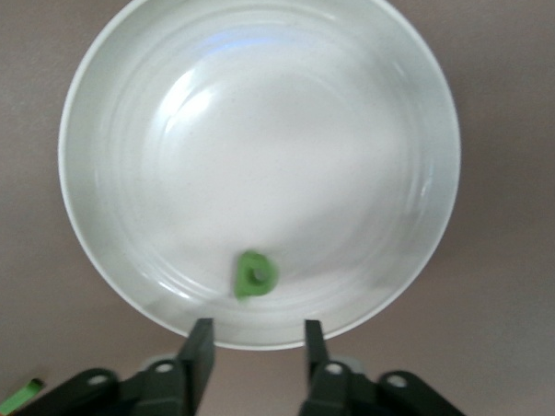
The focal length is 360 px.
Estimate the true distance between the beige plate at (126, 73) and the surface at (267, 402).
Roughly 236 mm
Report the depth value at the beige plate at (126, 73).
Roughly 170 mm
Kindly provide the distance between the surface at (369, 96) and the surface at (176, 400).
Roughly 160 mm
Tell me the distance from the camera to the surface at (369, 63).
Roughly 174 mm
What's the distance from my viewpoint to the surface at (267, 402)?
Roughly 260 mm
